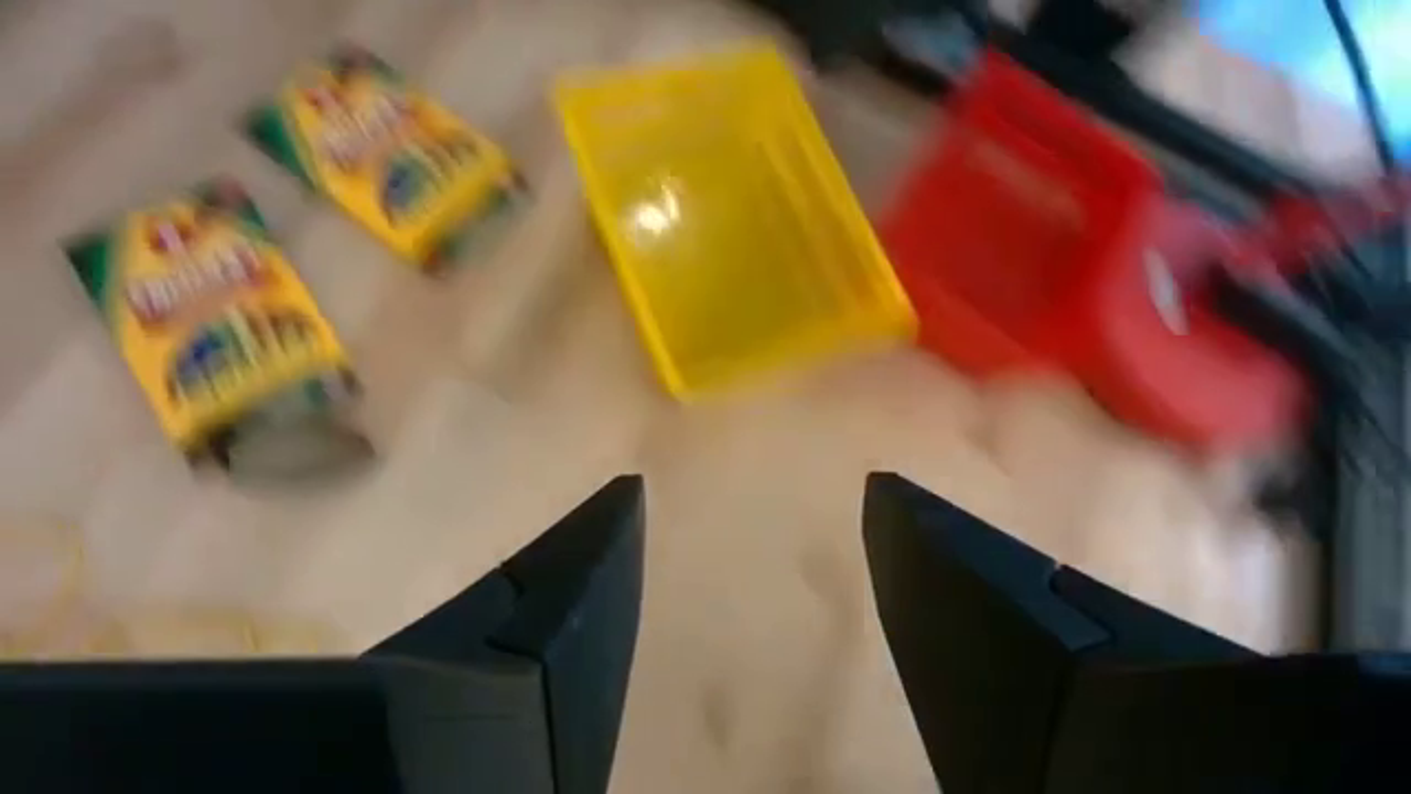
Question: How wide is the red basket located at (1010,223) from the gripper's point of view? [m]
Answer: About 0.11 m across.

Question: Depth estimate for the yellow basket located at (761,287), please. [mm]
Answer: 366 mm or so.

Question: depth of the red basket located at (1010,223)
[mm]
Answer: Somewhere near 412 mm.

